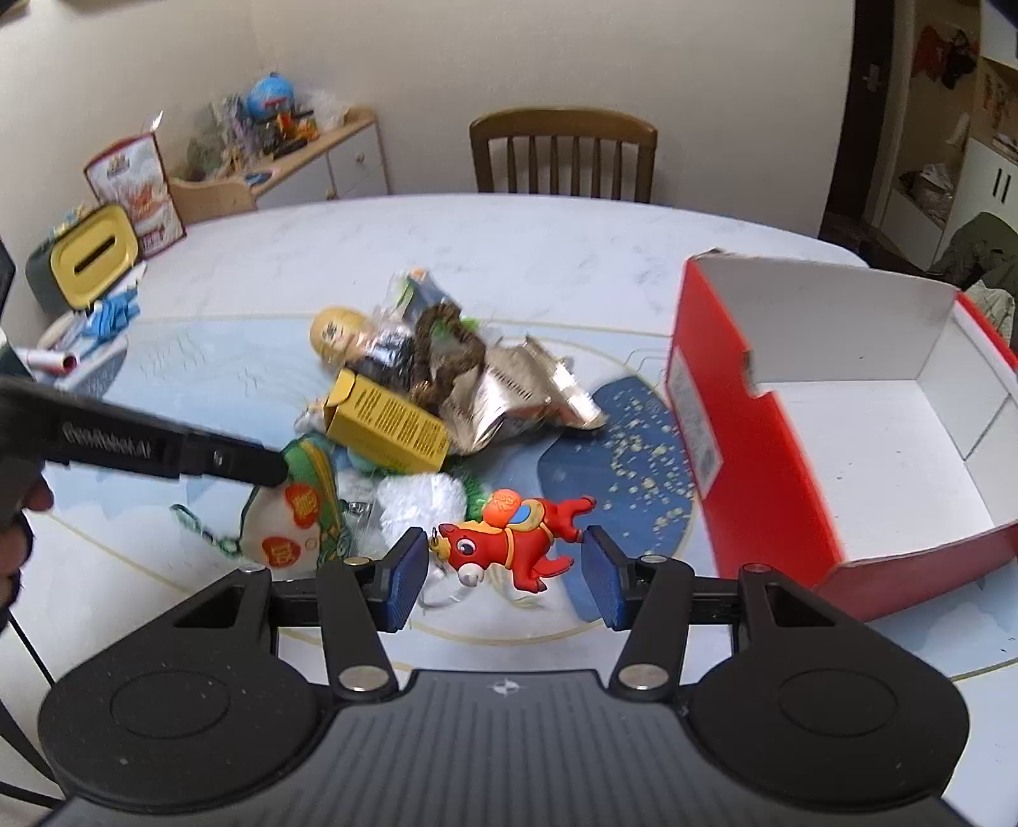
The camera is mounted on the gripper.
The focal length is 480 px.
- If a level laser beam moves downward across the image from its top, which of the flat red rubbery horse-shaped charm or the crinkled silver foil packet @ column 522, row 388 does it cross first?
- the crinkled silver foil packet
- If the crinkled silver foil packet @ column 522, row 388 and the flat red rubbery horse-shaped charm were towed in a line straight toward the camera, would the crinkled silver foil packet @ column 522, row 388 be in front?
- no
